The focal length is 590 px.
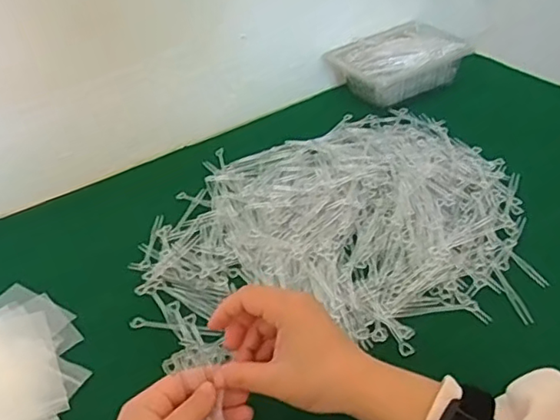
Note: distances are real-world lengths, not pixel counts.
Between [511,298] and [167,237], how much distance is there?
353 millimetres

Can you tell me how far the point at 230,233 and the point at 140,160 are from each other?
0.247 metres

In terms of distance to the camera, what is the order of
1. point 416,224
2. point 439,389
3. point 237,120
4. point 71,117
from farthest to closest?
point 237,120 > point 71,117 > point 416,224 > point 439,389

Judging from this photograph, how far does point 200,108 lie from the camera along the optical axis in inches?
31.97

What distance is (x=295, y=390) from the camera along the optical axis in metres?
0.403

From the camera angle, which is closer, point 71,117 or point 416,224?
point 416,224

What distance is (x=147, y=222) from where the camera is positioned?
0.670 metres

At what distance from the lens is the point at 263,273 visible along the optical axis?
1.864ft

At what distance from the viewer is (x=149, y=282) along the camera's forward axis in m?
0.591

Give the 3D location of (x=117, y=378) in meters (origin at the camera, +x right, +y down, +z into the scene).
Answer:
(-0.134, 0.141, 0.509)

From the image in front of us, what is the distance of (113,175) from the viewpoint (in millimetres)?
783

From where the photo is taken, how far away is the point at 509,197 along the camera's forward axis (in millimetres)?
606

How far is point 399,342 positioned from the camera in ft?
1.610

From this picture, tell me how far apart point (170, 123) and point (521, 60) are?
2.724 feet

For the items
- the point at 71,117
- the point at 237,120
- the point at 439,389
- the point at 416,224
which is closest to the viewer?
the point at 439,389

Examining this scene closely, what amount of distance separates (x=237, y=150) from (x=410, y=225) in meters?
0.341

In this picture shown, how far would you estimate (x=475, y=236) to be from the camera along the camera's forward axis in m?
0.567

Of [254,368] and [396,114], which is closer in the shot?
[254,368]

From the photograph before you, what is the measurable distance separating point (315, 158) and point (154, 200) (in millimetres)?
193

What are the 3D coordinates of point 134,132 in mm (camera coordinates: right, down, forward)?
(-189, -102, 788)

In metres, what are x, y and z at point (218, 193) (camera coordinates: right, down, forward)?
(-0.069, -0.020, 0.684)

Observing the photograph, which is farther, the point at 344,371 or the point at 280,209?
the point at 280,209

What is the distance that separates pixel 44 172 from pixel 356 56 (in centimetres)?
42.6
